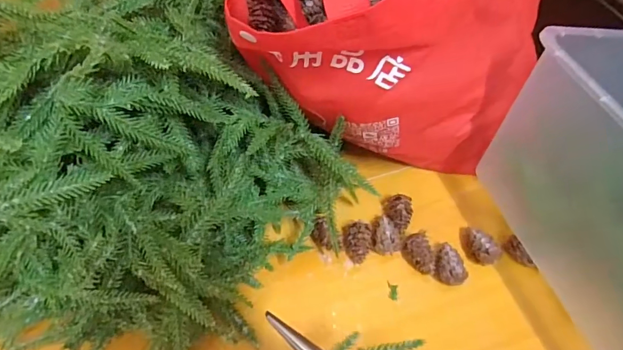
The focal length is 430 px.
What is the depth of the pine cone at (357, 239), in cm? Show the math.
Endpoints: (357, 220), (357, 264)
Actual size ≈ 3.9 cm
Apparent size = 264 − 220 = 44 px
Distance = focal length × actual size / apparent size = 430 × 3.9 / 44 = 38.1 cm
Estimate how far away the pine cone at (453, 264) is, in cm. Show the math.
Endpoints: (448, 243), (448, 285)
Actual size ≈ 3.6 cm
Apparent size = 285 − 243 = 42 px
Distance = focal length × actual size / apparent size = 430 × 3.6 / 42 = 36.9 cm
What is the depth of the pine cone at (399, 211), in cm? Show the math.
Endpoints: (401, 193), (401, 233)
Actual size ≈ 3.7 cm
Apparent size = 233 − 193 = 40 px
Distance = focal length × actual size / apparent size = 430 × 3.7 / 40 = 39.8 cm
